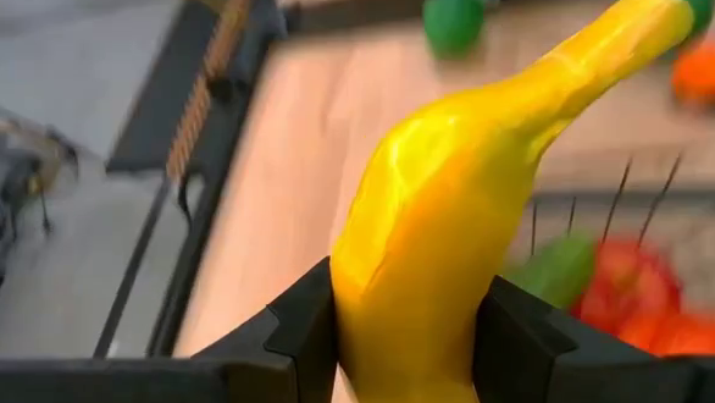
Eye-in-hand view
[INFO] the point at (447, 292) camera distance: 3.0 in
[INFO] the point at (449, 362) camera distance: 3.3 in
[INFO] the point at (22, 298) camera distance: 72.4 in
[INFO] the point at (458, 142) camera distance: 2.8 in
